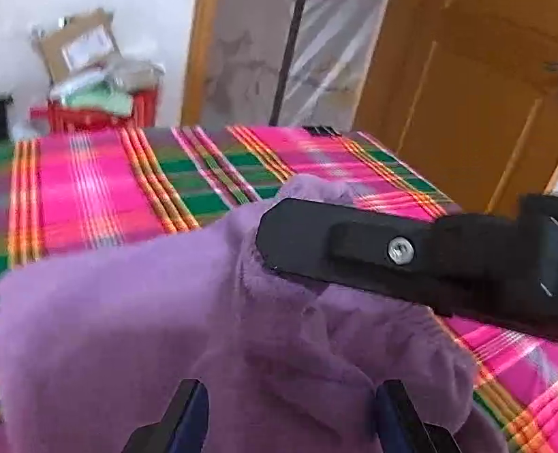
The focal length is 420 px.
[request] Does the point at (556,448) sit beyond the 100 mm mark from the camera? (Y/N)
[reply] Y
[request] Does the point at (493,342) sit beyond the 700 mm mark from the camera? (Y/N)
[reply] N
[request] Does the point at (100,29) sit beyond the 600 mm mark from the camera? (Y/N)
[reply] Y
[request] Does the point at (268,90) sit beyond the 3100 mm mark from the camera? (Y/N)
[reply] N
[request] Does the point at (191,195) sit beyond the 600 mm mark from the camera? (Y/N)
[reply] N
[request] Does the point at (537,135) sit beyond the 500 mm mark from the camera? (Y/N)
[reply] Y
